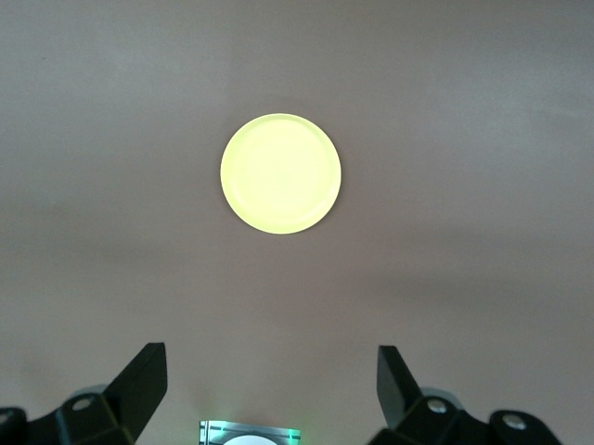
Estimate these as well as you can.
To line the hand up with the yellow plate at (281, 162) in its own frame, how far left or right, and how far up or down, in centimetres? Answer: It's 1.3 centimetres to the left and 10.8 centimetres up.
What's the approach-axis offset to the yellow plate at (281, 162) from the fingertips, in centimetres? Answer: 41.4 centimetres ahead.
